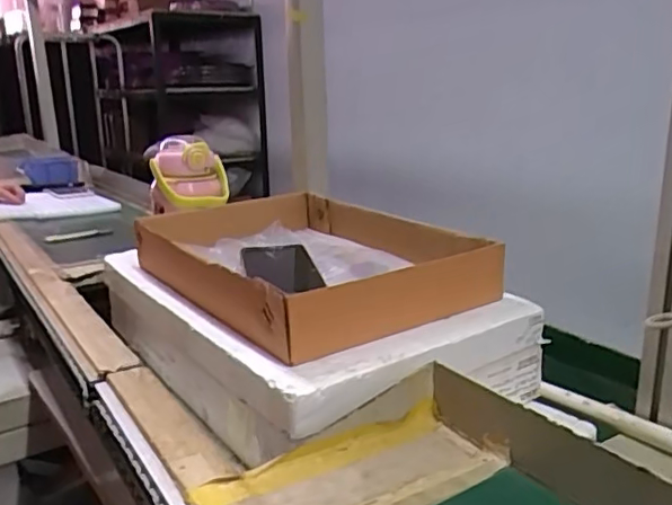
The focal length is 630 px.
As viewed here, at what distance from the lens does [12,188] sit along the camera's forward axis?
1461 millimetres

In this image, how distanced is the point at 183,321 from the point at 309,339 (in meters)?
0.165

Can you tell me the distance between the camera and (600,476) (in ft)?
1.197

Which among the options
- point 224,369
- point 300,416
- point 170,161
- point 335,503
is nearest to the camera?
point 335,503

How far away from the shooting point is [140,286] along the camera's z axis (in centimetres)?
68.6

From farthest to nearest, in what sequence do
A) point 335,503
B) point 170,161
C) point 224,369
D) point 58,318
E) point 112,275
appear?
point 170,161
point 112,275
point 58,318
point 224,369
point 335,503

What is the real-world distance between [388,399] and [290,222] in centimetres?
43.2

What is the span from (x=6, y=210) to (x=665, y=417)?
1.310 m

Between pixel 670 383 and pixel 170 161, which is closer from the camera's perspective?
pixel 670 383

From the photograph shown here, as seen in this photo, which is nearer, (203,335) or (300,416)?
(300,416)

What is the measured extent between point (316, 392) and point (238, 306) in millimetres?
127

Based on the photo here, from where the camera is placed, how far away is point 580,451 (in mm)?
373

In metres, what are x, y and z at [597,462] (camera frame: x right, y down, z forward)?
(0.150, 0.121, 0.365)

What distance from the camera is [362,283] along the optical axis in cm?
50.1

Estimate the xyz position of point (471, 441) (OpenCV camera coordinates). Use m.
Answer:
(0.096, 0.134, 0.449)

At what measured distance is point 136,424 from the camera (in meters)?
0.467

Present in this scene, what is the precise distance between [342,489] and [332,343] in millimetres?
130

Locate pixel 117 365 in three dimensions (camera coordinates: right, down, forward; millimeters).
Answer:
(-195, 101, 566)

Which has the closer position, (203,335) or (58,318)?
(203,335)

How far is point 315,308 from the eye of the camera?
476 mm

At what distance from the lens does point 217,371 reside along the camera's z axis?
53.9 centimetres

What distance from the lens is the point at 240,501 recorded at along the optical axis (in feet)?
1.232

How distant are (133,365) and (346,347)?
0.199 m
